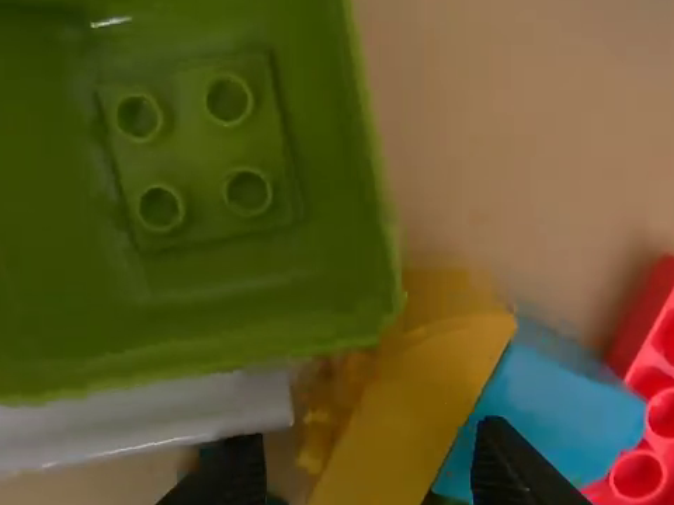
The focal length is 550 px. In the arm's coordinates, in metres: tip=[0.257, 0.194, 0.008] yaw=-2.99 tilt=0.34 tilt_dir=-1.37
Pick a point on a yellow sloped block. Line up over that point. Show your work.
Yellow sloped block: pixel (392, 450)
Where the gripper would land: (371, 438)
Gap right in the image ≈ 0.004 m
Gap up in the image ≈ -0.003 m
Image right, in the arm's axes = (cos(yaw), sin(yaw)) = (cos(-2.99), sin(-2.99)) = (-0.989, -0.151)
Image up, in the arm's axes = (-sin(yaw), cos(yaw)) = (0.151, -0.989)
Move = gap right × image right + gap up × image up = 0.004 × (-0.989, -0.151) + (-0.003) × (0.151, -0.989) = (-0.004, 0.002) m
Target = tip + move = (0.257, 0.194) + (-0.004, 0.002) = (0.253, 0.196) m
Length of the move = √((-0.004)² + 0.002²) = 0.004 m
Lined up before the move (within 0.02 m)? 0.004 < 0.02, so yes
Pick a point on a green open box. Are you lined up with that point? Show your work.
Green open box: pixel (160, 192)
Where the gripper would land: (371, 438)
Gap right in the image ≈ -0.043 m
Gap up in the image ≈ 0.044 m
Image right, in the arm's axes = (cos(yaw), sin(yaw)) = (cos(-2.99), sin(-2.99)) = (-0.989, -0.151)
Image up, in the arm's axes = (-sin(yaw), cos(yaw)) = (0.151, -0.989)
Move = gap right × image right + gap up × image up = -0.043 × (-0.989, -0.151) + 0.044 × (0.151, -0.989) = (0.049, -0.037) m
Target = tip + move = (0.257, 0.194) + (0.049, -0.037) = (0.306, 0.157) m
Length of the move = √(0.049² + (-0.037)²) = 0.061 m
Lined up (within 0.02 m)? 0.061 ≥ 0.02, so no
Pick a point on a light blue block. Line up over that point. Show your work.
Light blue block: pixel (552, 400)
Where the gripper would land: (371, 438)
Gap right in the image ≈ 0.032 m
Gap up in the image ≈ 0.006 m
Image right, in the arm's axes = (cos(yaw), sin(yaw)) = (cos(-2.99), sin(-2.99)) = (-0.989, -0.151)
Image up, in the arm's axes = (-sin(yaw), cos(yaw)) = (0.151, -0.989)
Move = gap right × image right + gap up × image up = 0.032 × (-0.989, -0.151) + 0.006 × (0.151, -0.989) = (-0.031, -0.011) m
Target = tip + move = (0.257, 0.194) + (-0.031, -0.011) = (0.226, 0.183) m
Length of the move = √((-0.031)² + (-0.011)²) = 0.033 m
Lined up before the move (within 0.02 m)? 0.033 ≥ 0.02, so no
